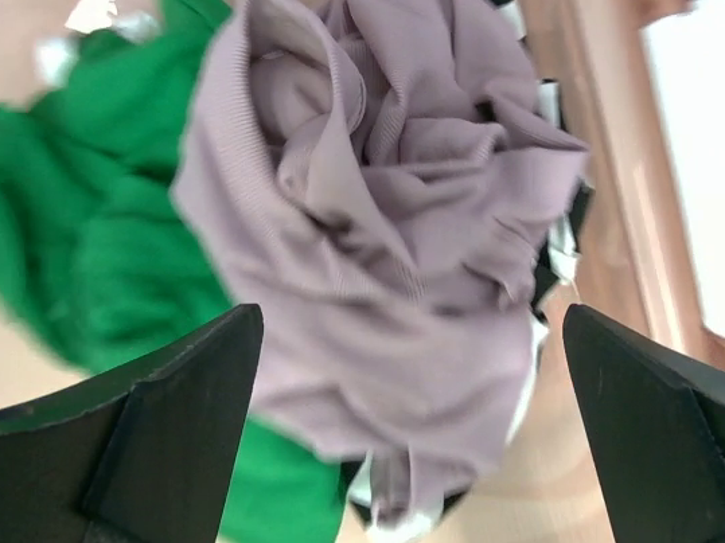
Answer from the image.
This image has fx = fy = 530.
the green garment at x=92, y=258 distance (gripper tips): 0.15m.
